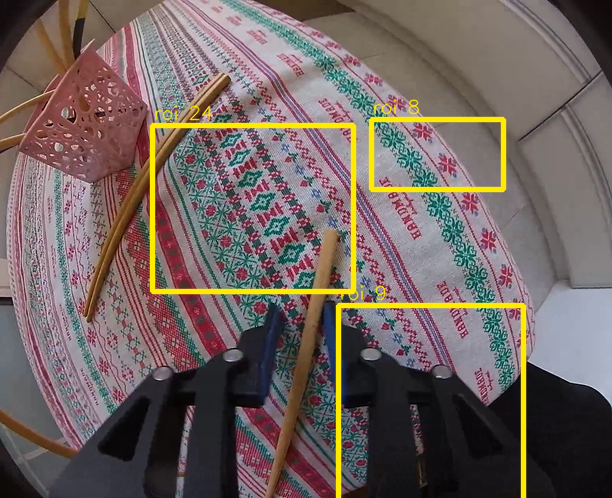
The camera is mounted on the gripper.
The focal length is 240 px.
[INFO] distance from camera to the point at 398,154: 135 millimeters
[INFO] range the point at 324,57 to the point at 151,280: 223 millimeters
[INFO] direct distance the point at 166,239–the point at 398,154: 165 millimeters
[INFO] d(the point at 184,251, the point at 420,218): 151 millimeters
